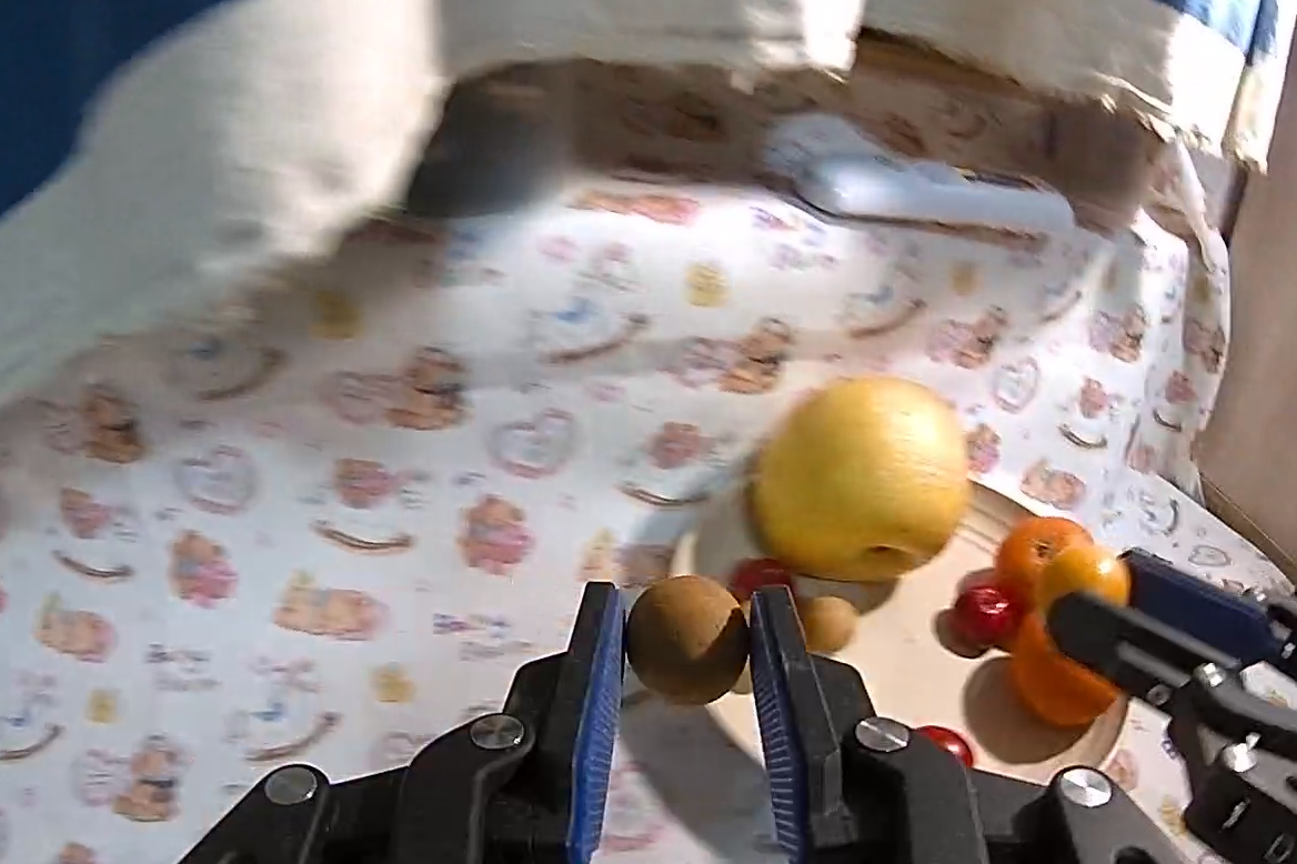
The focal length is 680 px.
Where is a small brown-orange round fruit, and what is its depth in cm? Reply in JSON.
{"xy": [684, 625], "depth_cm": 11.8}
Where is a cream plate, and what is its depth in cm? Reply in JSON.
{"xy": [918, 681], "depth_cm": 24.4}
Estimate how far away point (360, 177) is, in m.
0.109
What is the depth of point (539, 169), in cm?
23.1
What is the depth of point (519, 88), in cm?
20.6
